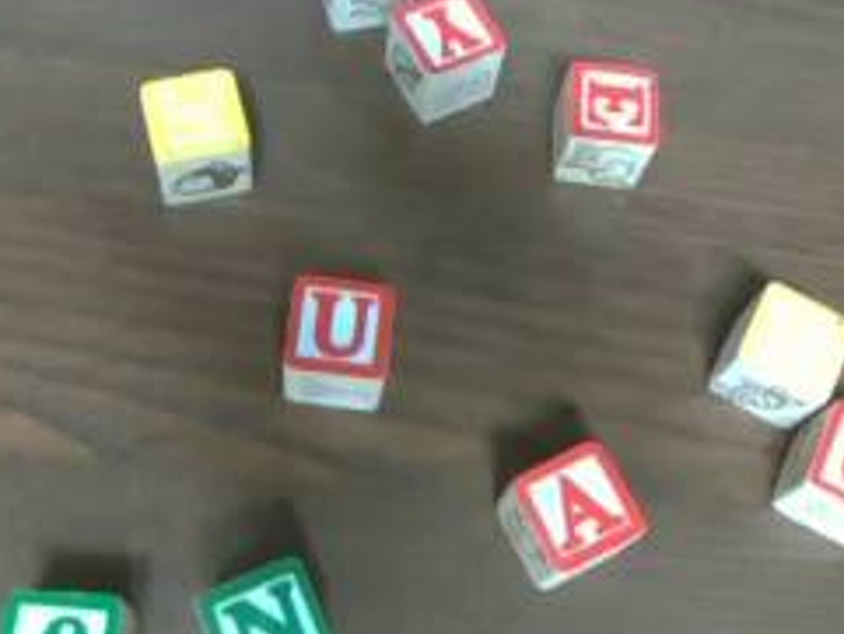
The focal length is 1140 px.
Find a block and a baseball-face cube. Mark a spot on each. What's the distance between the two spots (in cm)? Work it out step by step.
Block: at (572, 523), depth ~ 31.7 cm
Baseball-face cube: at (450, 43), depth ~ 38.1 cm
Gap across the image ~ 14.9 cm
Depth gap = 38.1 - 31.7 = 6.4 cm
Straight-line distance = sqrt(gap across the image**2 + depth gap**2) = sqrt(14.9**2 + 6.4**2) = 16.2 cm
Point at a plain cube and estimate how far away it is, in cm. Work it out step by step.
Location: (775, 376)
Edge pixels: (755, 415), (811, 302)
Apparent size = sqrt((811 - 755)**2 + (415 - 302)**2) = 126 px
Real size ~ 4.0 cm
Depth = focal length * real size / apparent size = 1140 * 4.0 / 126 = 36.2 cm
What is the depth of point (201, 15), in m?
0.414
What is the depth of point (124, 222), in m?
0.376
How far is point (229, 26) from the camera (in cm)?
41.3
